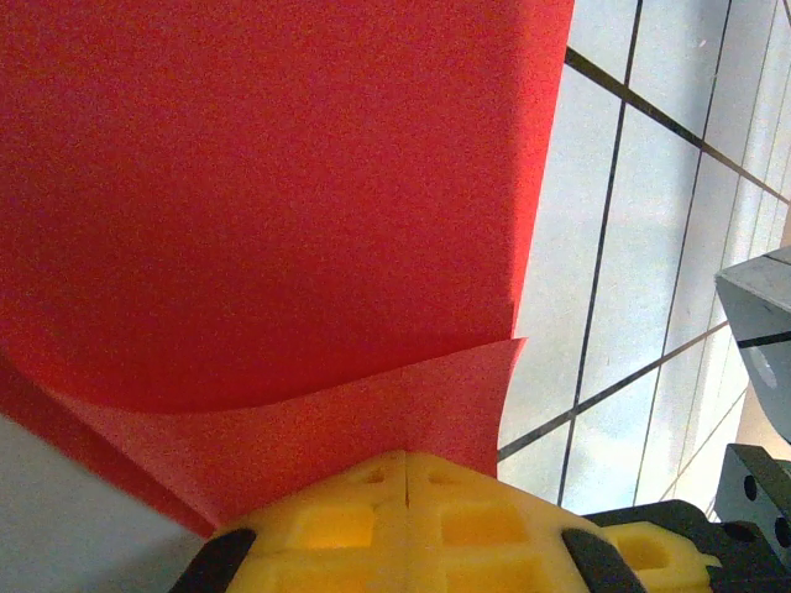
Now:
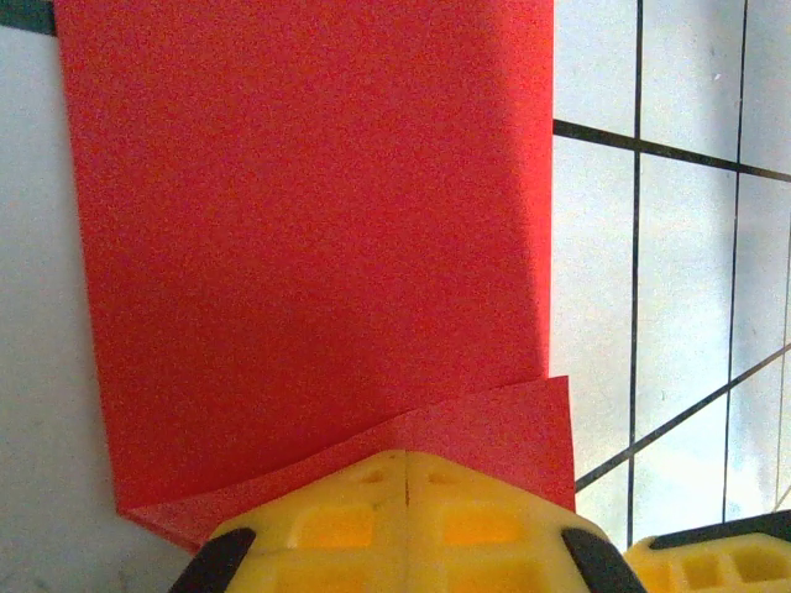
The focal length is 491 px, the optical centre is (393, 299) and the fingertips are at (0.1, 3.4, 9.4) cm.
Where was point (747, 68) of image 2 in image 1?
[724, 47]
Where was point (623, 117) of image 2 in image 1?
[616, 57]
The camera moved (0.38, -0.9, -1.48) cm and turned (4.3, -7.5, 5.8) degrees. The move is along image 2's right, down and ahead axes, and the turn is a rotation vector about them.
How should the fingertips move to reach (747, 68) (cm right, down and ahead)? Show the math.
Match in image 1: (724, 47)
Lens distortion: small
With the camera's turn undone = (724, 47) rotated by (-4.3, 7.5, -5.8) degrees = (782, 33)
Disparity in x = 782 - 747 = 35 px
Pixels from centre = 782 - 393 = 389 px
Depth = (focal length * move right - pixels from centre * move ahead) / disparity = (491 * 0.38 - 389 * (-1.48)) / 35 = (186.58 - (-575.72)) / 35 = 762.3 / 35 = 21.8 cm
Right of the camera: about 15.9 cm
Down from the camera: about -10.4 cm
Offset = (right, down, depth) - fingertips = (15.9, -10.4, 21.8) - (0.1, 3.4, 9.4) = (15.8, -13.8, 12.4) cm
Between the fingers? no
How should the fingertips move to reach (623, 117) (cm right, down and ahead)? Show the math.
Match in image 1: (616, 57)
Lens distortion: small
With the camera's turn undone = (616, 57) rotated by (-4.3, 7.5, -5.8) degrees = (663, 62)
Disparity in y = 62 - 117 = -55 px
Pixels from centre = 62 - 299 = -237 px
Depth = (focal length * move down - pixels from centre * move ahead) / disparity = (491 * (-0.9) - (-237) * (-1.48)) / (-55) = (-441.9 - 350.76) / (-55) = -792.66 / (-55) = 14.4 cm
Right of the camera = (x - centre x) * depth / focal length = (623 - 393) * 14.4 / 491 = 6.7 cm
Down from the camera = (y - centre y) * depth / focal length = (117 - 299) * 14.4 / 491 = -5.3 cm
Offset = (right, down, depth) - fingertips = (6.7, -5.3, 14.4) - (0.1, 3.4, 9.4) = (6.6, -8.7, 5.0) cm
Between the fingers? no
